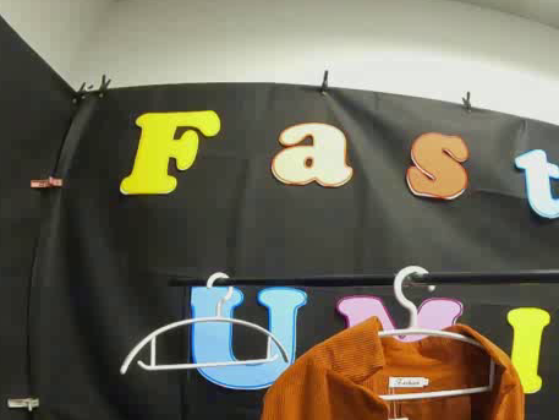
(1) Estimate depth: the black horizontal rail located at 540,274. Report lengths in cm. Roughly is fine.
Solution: 39 cm.
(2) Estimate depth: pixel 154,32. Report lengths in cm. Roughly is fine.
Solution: 167 cm.
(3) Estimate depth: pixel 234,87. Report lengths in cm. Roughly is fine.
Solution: 131 cm.
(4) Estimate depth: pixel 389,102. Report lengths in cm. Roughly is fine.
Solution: 128 cm.
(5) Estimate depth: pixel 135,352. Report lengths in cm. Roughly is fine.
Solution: 58 cm.
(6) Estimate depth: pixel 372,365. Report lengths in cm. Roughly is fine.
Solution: 42 cm.
